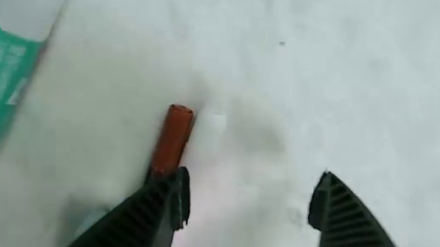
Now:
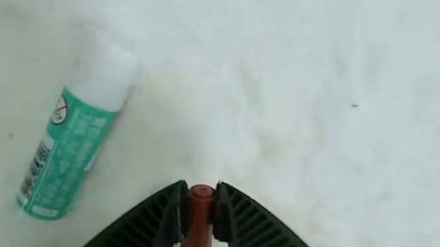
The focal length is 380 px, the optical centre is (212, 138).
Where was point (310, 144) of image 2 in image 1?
[239, 81]
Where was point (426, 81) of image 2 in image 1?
[348, 19]
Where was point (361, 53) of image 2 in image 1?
out of view
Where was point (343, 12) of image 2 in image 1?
out of view
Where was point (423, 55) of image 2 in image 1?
out of view
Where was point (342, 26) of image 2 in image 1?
out of view
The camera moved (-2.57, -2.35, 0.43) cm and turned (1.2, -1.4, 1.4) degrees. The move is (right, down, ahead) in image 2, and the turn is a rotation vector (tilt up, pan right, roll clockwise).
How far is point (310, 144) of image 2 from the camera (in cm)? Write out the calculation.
Match in image 1: (239, 81)
Lens distortion: small
Without the rotation = (239, 81) rotated by (-1.2, 1.4, -1.4) degrees = (247, 88)
Disparity in x = 247 - 310 = -63 px
Pixels from centre = 247 - 212 = 35 px
Depth = (focal length * move right - pixels from centre * move ahead) / disparity = (380 * (-2.57) - 35 * 0.43) / (-63) = (-976.6 - 15.05) / (-63) = -991.65 / (-63) = 15.7 cm
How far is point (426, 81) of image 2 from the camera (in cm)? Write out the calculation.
Match in image 1: (348, 19)
Lens distortion: small
Without the rotation = (348, 19) rotated by (-1.2, 1.4, -1.4) degrees = (355, 23)
Disparity in x = 355 - 426 = -71 px
Pixels from centre = 355 - 212 = 143 px
Depth = (focal length * move right - pixels from centre * move ahead) / disparity = (380 * (-2.57) - 143 * 0.43) / (-71) = (-976.6 - 61.49) / (-71) = -1038.09 / (-71) = 14.6 cm
